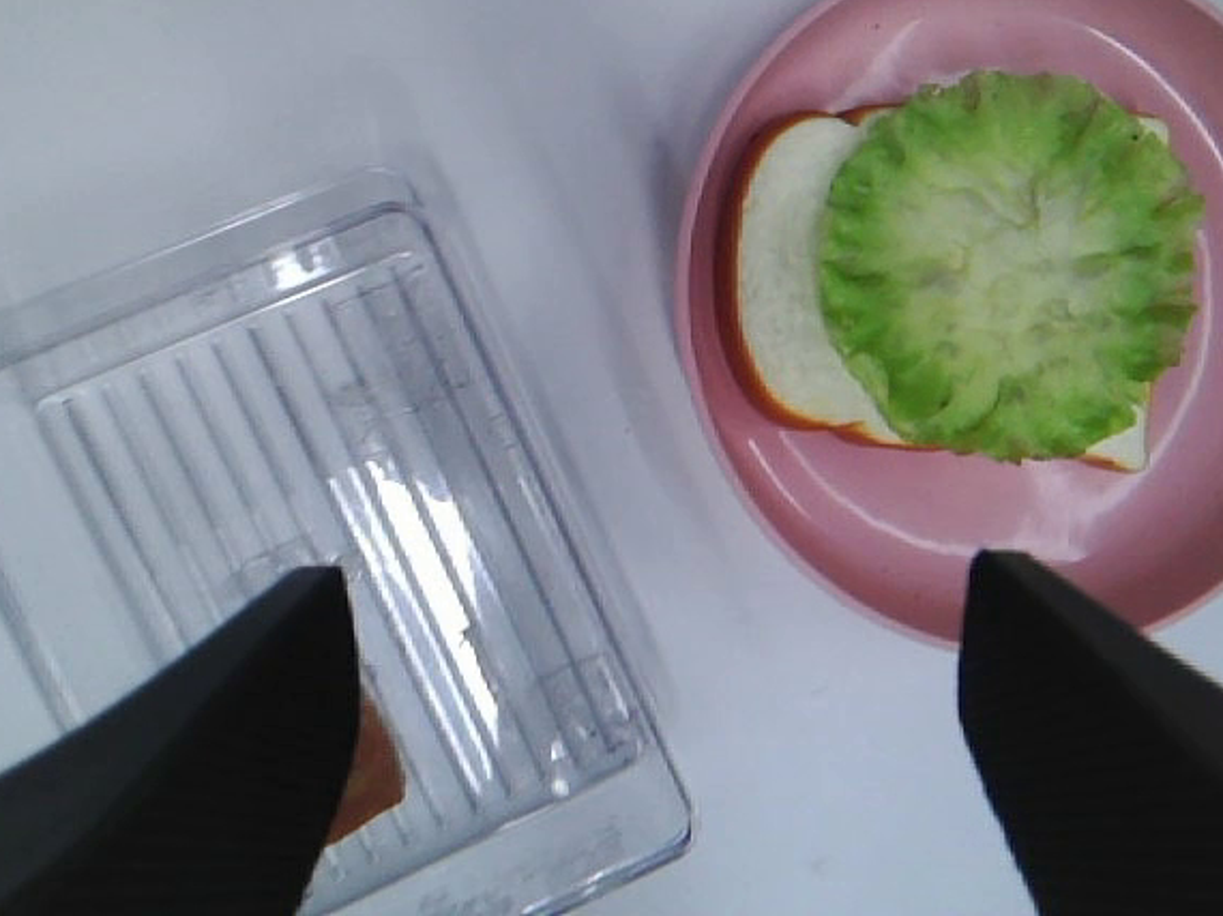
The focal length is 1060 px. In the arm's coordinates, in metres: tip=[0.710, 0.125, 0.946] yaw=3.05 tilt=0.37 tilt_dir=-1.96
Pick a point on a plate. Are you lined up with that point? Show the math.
Plate: pixel (887, 524)
Going straight down, the gripper lands at: (562, 449)
Offset right in the picture ~ 0.102 m
Offset up in the picture ~ -0.023 m
Picture right, in the arm's axes = (cos(yaw), sin(yaw)) = (cos(3.05), sin(3.05)) = (-0.996, 0.091)
Picture up, in the arm's axes = (-sin(yaw), cos(yaw)) = (-0.091, -0.996)
Move = offset right * picture right + offset up * picture up = 0.102 * (-0.996, 0.091) + (-0.023) * (-0.091, -0.996) = (-0.099, 0.032) m
New position = tip + move = (0.710, 0.125) + (-0.099, 0.032) = (0.611, 0.157) m
Length of the move = sqrt((-0.099)**2 + 0.032**2) = 0.104 m
Lined up (within 0.02 m)? 0.104 >= 0.02, so no
